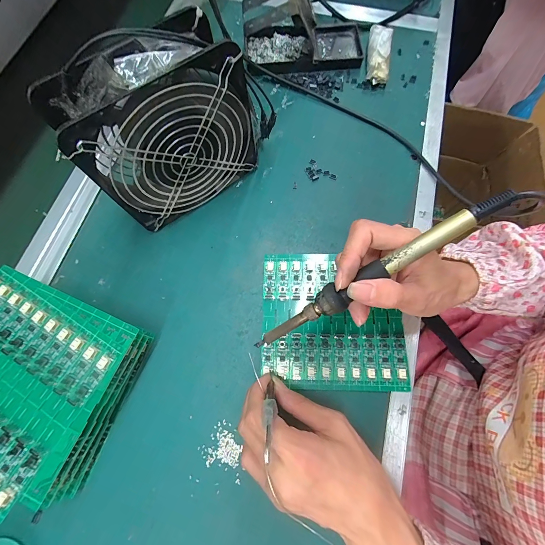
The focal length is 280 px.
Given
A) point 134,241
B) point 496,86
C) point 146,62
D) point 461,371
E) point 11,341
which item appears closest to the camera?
point 146,62

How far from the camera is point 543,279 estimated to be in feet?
0.794

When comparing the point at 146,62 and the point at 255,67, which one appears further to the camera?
the point at 255,67

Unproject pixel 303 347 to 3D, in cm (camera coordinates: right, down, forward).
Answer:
(3.1, 7.3, 27.8)

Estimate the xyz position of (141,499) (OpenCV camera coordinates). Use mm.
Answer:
(-112, 196, 251)

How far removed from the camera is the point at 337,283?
0.196 m

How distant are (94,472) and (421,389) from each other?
0.380 m

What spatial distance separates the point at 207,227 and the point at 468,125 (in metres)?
0.845

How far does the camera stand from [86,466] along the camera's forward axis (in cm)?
25.4

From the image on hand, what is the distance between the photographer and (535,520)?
18.7 centimetres

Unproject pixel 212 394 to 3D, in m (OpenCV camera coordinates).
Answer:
(-0.057, 0.116, 0.271)

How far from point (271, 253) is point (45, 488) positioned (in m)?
0.260

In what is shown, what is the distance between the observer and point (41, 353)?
23.1cm

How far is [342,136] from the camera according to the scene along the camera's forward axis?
0.348m

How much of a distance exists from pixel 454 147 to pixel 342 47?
2.140 feet

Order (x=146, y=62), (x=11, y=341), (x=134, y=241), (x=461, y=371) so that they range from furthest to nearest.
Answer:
1. (x=461, y=371)
2. (x=134, y=241)
3. (x=11, y=341)
4. (x=146, y=62)

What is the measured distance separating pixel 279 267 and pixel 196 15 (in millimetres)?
226

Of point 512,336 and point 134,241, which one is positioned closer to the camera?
point 134,241

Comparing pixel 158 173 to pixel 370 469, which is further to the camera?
pixel 158 173

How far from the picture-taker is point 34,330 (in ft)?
0.782

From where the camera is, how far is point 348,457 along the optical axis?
197 millimetres

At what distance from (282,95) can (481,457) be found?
18.43 inches

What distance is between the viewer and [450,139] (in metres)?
0.810
